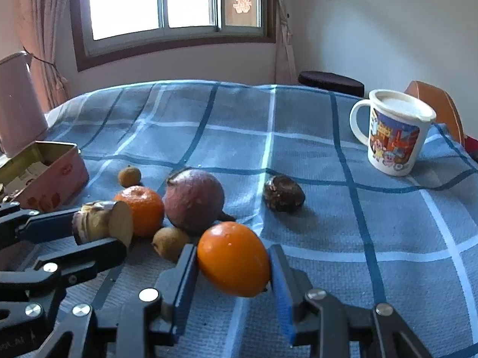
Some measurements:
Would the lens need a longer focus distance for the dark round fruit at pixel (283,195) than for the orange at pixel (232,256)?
Yes.
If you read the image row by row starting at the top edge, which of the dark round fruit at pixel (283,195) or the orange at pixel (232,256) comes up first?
The dark round fruit.
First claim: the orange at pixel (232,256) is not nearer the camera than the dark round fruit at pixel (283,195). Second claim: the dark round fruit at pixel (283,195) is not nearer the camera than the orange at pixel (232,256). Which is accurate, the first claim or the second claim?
The second claim.
